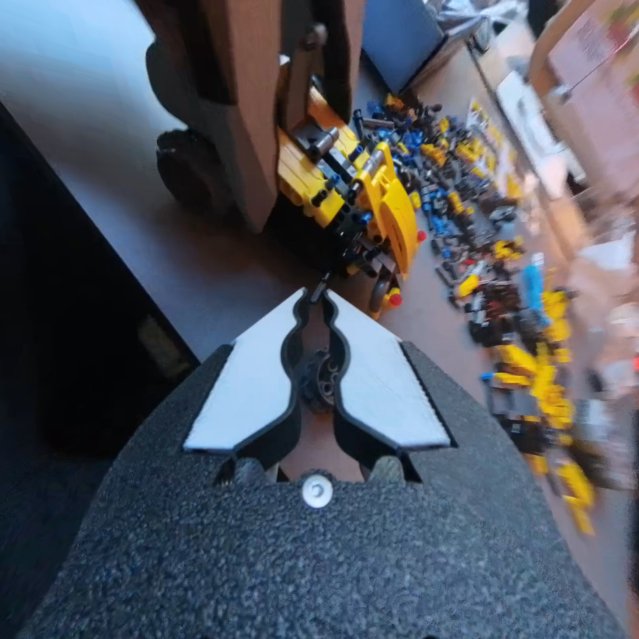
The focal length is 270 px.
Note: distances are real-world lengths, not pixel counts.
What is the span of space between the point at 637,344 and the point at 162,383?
727 mm

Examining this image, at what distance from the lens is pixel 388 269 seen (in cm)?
15.7

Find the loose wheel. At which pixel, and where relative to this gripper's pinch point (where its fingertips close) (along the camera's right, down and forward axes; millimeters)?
(319, 380), offset (1, 49, 2)

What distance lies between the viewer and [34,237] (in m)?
0.219

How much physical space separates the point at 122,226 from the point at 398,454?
0.150 m

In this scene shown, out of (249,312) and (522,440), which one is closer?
(249,312)

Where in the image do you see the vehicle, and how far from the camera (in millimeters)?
(373,197), 138 millimeters

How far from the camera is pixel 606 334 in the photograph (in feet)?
1.344

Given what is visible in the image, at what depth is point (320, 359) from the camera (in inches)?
6.09

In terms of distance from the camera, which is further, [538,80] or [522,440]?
[538,80]

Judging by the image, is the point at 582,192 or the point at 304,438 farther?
the point at 582,192

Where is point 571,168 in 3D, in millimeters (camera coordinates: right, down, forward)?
(527, -315, 561)

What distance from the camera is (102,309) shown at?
30.2 centimetres

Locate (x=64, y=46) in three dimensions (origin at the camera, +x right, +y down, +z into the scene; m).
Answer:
(-0.125, -0.133, 0.131)

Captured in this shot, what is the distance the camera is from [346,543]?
4.5 cm

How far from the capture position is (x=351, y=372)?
3.32 inches

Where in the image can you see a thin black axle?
(319, 285)

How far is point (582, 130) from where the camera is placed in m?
0.378

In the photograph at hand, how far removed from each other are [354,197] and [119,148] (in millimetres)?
120

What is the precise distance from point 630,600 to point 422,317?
46.7cm
